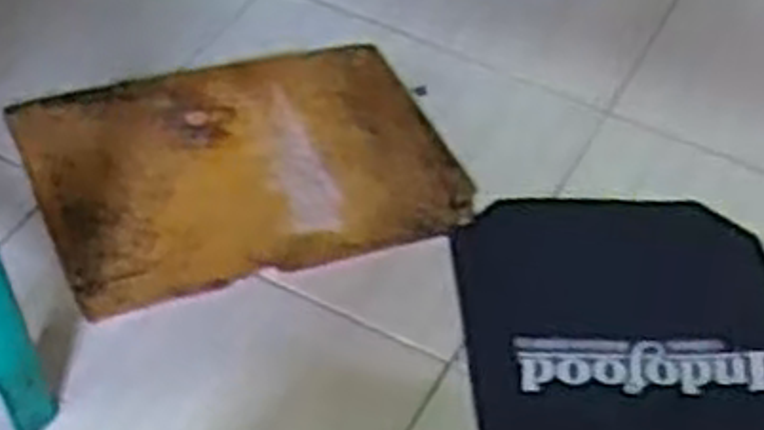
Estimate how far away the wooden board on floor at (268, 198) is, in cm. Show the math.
Edges: (43, 213), (431, 121)
Physical size: about 38.5 cm
Apparent size = sqrt((431 - 43)^2 + (213 - 121)^2) = 399 px
Focal length: about 1280 px
Distance from the camera = focal length * physical size / apparent size = 1280 * 38.5 / 399 = 123.5 cm
